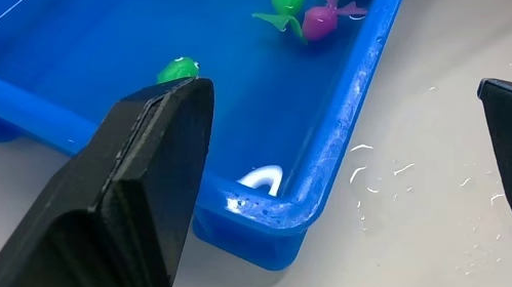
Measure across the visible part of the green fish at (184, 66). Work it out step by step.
Physical size ~ 1.8 cm
Endpoints: (161, 72), (198, 64)
Size in the image = sqrt((198 - 161)**2 + (72 - 64)**2) = 38 px
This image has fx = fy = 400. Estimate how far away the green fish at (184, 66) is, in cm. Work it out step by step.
Distance = focal length * physical size / size in the image = 400 * 1.8 / 38 = 18.9 cm
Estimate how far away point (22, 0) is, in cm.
19.7
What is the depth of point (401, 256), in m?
0.187
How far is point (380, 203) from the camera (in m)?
0.200
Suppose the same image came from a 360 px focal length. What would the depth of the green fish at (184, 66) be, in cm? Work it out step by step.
Distance = focal length * physical size / size in the image = 360 * 1.8 / 38 = 17.1 cm
